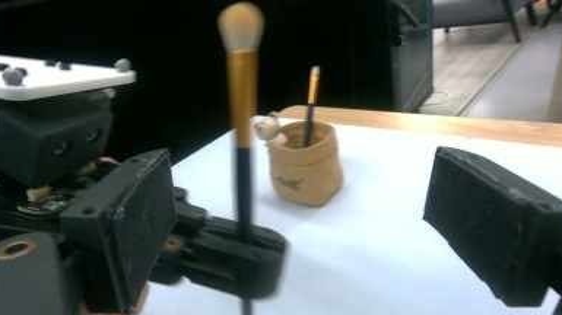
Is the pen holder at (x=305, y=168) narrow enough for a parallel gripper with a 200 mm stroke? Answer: yes
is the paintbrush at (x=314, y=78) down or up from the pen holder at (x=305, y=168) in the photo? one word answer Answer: up
